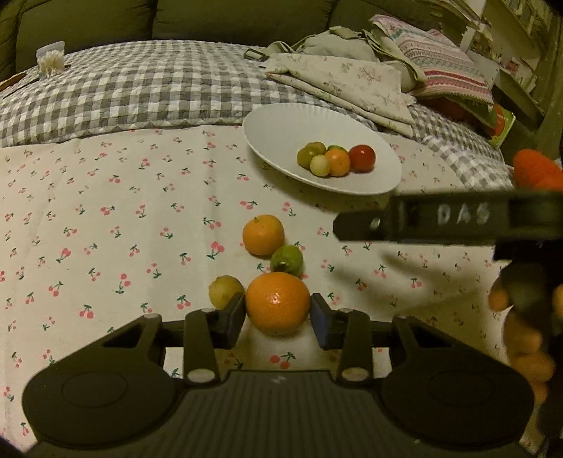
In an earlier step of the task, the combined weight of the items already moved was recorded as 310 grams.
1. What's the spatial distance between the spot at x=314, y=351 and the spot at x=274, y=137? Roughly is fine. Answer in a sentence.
I get 26 centimetres.
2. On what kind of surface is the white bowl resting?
The white bowl is resting on a pale fabric with a small red floral pattern.
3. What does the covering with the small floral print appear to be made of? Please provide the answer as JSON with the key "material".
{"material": "fabric"}
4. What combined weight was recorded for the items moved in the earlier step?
The recorded combined weight was 310 grams.
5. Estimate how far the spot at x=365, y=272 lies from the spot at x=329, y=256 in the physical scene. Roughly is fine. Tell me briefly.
Roughly 4 centimetres in a straight line.
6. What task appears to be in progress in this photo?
A gripper appears to be picking up round fruits and gathering them in a bowl.
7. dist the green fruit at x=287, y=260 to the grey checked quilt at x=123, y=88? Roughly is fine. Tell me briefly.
roughly 35 centimetres
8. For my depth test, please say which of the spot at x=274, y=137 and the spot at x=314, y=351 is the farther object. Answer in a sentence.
The spot at x=274, y=137 is more distant.
